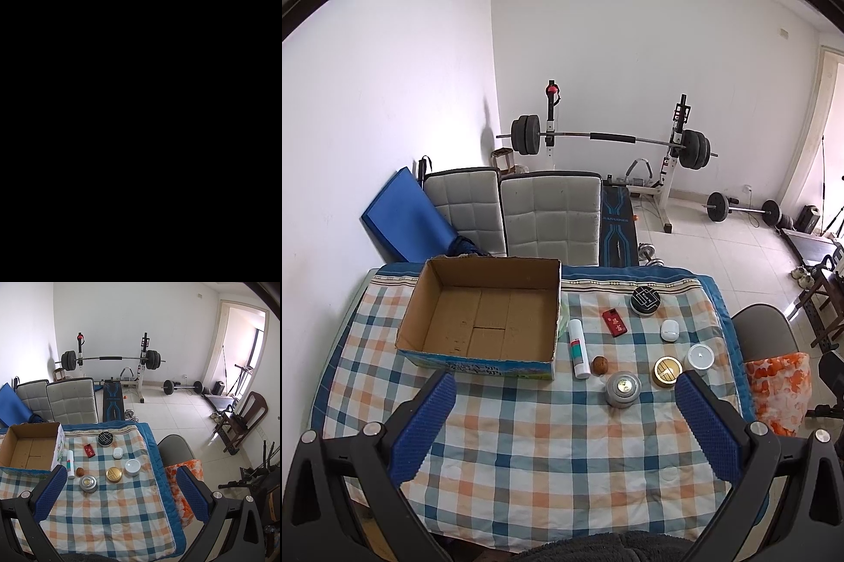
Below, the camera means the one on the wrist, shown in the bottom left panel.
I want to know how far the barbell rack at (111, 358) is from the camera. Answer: Approximately 175.0 cm.
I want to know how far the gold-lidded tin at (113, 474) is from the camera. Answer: Approximately 52.2 cm.
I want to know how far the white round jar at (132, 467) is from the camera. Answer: Approximately 54.6 cm.
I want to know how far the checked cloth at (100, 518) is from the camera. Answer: Approximately 40.5 cm.
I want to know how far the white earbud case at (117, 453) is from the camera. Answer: Approximately 60.4 cm.
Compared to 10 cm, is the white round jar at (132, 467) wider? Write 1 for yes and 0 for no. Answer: 0
